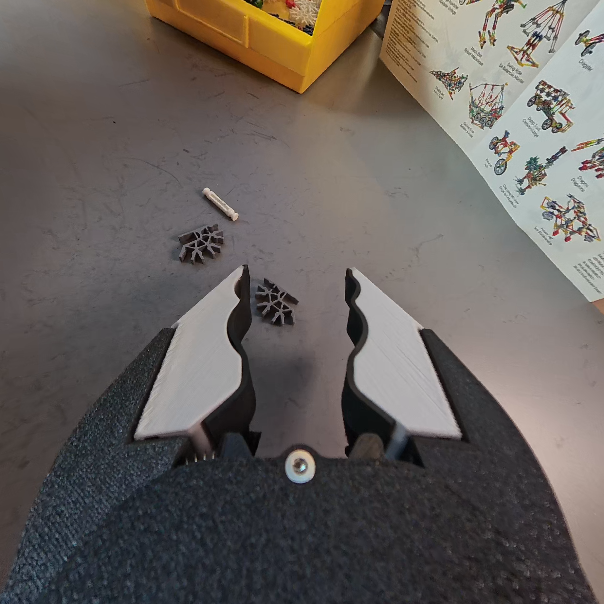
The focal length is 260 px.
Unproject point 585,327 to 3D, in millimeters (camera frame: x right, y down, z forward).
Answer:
(241, 21, 227)

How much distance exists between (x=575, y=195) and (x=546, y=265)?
61mm

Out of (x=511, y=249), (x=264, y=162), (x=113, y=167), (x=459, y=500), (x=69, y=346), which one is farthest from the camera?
(x=511, y=249)

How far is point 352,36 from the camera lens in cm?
31.8

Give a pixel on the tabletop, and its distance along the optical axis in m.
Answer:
(87, 136), 0.200 m

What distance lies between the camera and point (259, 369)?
6.30 inches

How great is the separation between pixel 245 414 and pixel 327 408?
97mm

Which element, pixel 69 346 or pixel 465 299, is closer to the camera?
pixel 69 346

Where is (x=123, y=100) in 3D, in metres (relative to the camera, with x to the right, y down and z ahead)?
(-0.153, -0.172, 0.221)

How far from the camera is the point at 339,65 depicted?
31.4 centimetres

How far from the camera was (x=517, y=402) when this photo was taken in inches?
7.34

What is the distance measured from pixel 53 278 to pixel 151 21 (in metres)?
0.306

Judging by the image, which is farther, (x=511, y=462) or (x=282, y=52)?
(x=282, y=52)

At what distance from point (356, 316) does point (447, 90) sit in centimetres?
32.4

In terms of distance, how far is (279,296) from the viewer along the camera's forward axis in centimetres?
17.9

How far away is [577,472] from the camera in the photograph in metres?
0.176

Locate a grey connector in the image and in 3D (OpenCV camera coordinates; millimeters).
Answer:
(275, 302), at (-17, 0, 174)

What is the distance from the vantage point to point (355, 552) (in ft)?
0.138

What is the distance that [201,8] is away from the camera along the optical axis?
0.234 metres
